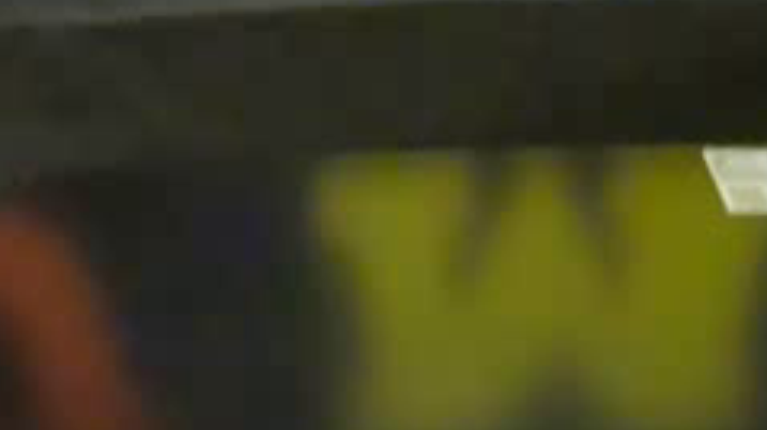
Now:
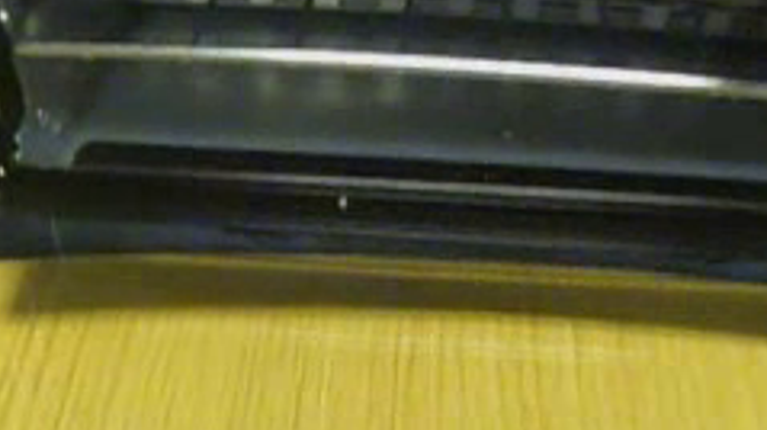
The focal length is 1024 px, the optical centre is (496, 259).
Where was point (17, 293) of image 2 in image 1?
out of view
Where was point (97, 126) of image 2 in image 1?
out of view
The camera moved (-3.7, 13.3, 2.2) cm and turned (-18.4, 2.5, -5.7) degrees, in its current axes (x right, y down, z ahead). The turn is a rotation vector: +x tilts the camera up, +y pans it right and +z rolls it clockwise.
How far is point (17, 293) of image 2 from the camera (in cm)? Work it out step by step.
In image 1: out of view, so can't triangulate
Estimated depth ≈ 24.3 cm
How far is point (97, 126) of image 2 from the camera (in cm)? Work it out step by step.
In image 1: out of view, so can't triangulate
Estimated depth ≈ 23.5 cm
